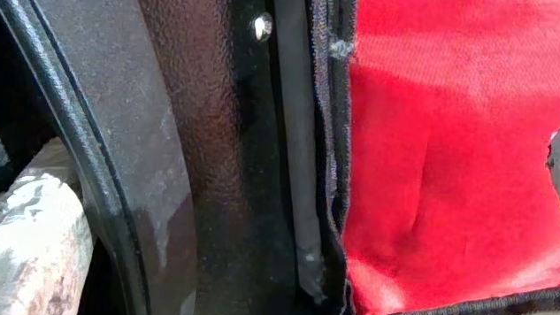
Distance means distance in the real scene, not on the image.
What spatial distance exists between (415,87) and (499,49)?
1.26 inches

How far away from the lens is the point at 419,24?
7.82 inches

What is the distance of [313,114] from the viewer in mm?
193

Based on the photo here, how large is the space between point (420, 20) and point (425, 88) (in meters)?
0.025

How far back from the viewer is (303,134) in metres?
0.196

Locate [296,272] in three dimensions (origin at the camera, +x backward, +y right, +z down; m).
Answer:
(-0.232, 0.007, 0.047)

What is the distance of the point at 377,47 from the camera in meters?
0.202

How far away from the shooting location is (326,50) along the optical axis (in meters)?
0.183

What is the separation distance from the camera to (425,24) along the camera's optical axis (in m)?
0.199

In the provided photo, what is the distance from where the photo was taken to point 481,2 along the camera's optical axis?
0.194 meters

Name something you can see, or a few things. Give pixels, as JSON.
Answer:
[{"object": "curved black handle", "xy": [110, 124]}]

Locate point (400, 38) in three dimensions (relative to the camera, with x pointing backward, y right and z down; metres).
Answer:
(-0.201, 0.042, -0.042)

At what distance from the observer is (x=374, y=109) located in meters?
0.214
